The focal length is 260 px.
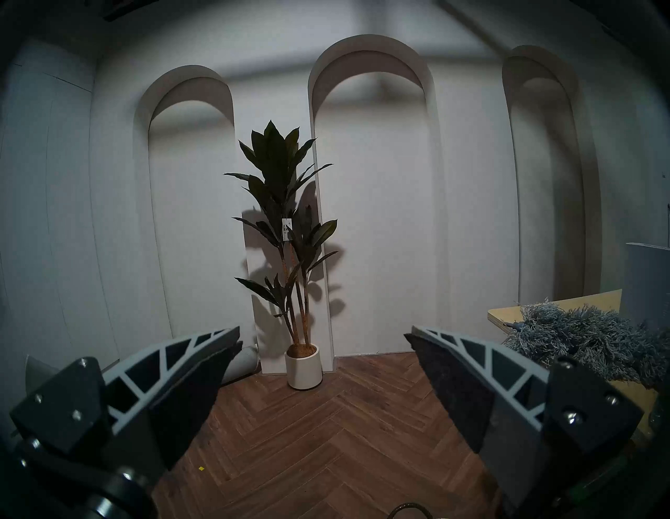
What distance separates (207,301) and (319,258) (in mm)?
947

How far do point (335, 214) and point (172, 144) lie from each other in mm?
1322

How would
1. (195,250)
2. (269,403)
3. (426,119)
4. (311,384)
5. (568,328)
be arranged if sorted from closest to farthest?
(568,328) → (269,403) → (311,384) → (426,119) → (195,250)

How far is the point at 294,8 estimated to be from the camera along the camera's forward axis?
1.421 meters

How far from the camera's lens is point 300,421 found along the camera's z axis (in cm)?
122.9

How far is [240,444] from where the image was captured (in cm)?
108.2

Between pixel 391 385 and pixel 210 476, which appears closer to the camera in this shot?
pixel 210 476

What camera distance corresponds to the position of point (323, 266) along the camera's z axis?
64.86 inches

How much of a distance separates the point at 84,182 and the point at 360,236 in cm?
207.7

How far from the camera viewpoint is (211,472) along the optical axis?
2.976 ft

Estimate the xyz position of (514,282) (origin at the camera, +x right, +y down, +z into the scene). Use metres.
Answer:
(1.241, 0.162, 1.584)

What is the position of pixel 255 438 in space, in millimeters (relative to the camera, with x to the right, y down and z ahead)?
(-354, 869, 1122)

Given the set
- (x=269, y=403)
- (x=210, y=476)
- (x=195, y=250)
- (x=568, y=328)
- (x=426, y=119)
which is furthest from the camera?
(x=195, y=250)

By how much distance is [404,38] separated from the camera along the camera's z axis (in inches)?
56.06

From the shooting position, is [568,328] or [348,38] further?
[348,38]

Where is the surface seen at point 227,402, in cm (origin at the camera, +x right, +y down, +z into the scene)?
(-60.6, 85.3, 141.1)

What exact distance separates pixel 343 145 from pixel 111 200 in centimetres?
171.3

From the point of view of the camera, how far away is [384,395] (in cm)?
137.5

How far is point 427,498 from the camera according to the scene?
0.732m

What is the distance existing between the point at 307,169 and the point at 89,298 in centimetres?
181.8

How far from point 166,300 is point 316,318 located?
3.999ft

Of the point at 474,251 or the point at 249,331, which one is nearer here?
the point at 474,251

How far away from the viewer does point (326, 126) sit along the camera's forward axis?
5.578 feet
